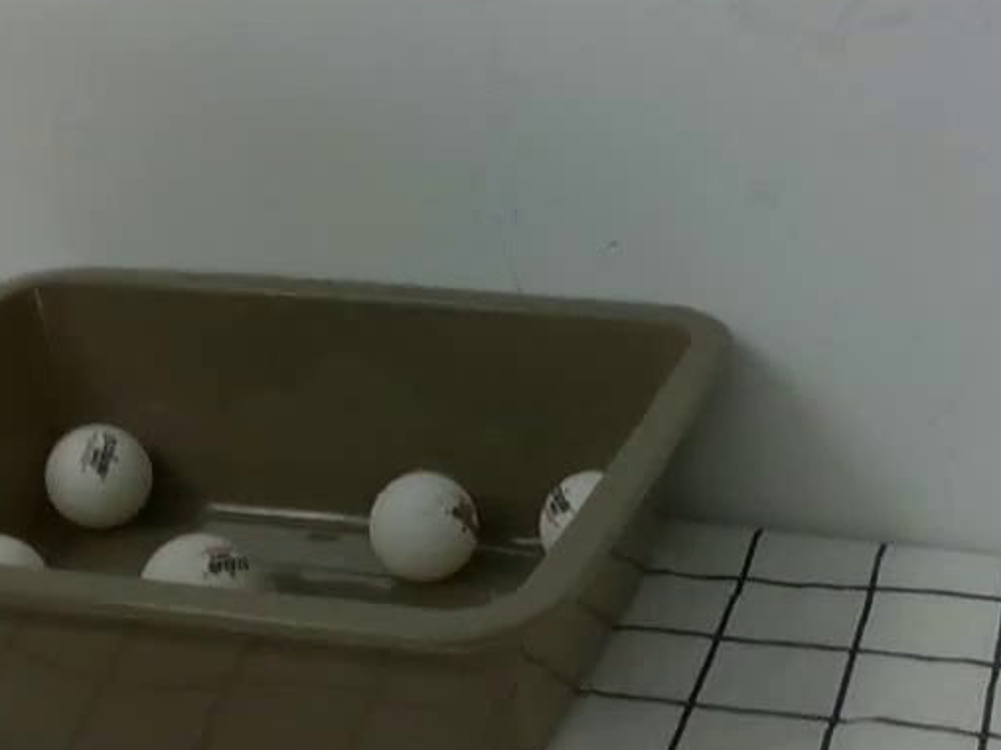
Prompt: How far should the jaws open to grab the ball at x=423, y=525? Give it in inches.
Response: 1.5 in

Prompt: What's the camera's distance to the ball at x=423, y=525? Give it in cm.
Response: 63.7 cm

